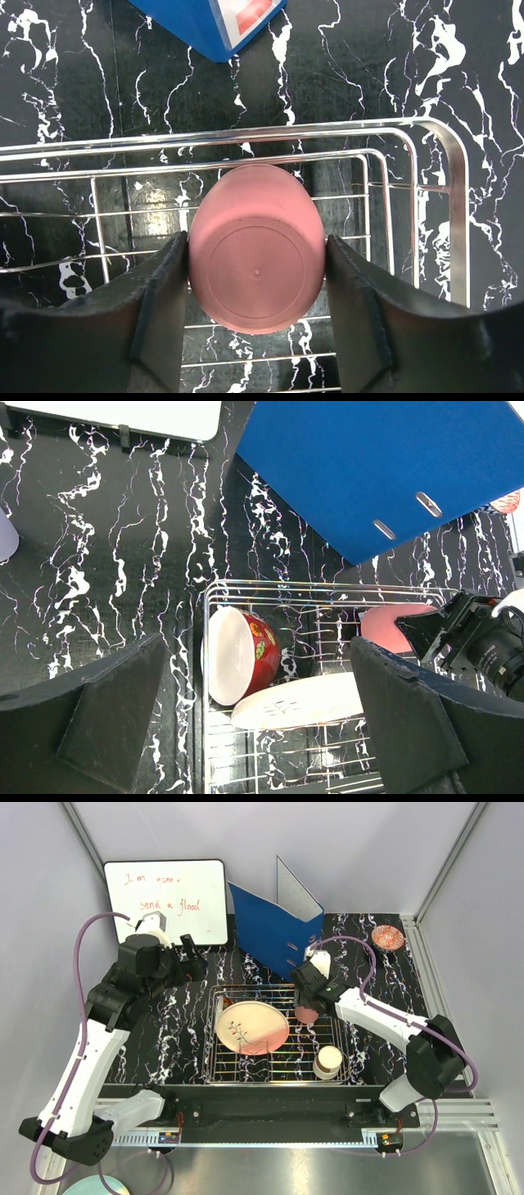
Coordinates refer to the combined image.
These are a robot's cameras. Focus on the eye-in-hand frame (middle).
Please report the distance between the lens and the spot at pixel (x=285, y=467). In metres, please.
0.484 metres

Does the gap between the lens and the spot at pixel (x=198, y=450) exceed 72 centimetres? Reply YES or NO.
NO

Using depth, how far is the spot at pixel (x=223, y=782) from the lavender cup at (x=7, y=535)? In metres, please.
0.412 metres

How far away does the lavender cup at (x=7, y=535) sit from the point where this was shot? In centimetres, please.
36.8 centimetres

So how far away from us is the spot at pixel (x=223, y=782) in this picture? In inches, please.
17.1 inches

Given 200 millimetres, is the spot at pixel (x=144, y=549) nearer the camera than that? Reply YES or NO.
NO

